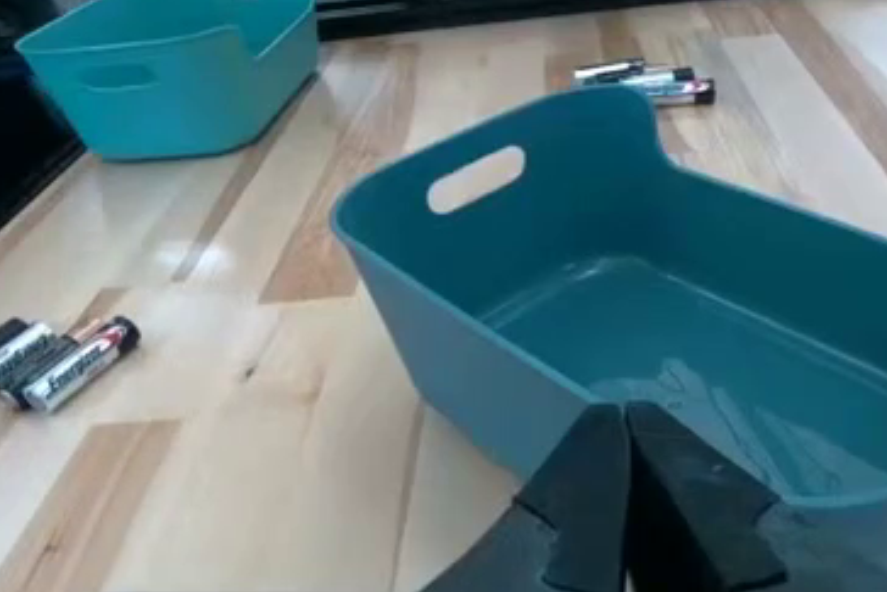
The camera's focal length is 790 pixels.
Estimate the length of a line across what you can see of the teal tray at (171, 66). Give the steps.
Physical size ≈ 18.4 cm
Opposite edges: (38, 77), (314, 48)
Apparent size = √((314 − 38)² + (77 − 48)²) = 278 px
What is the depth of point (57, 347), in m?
0.337
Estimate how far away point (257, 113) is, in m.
0.521
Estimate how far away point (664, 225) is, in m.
0.333
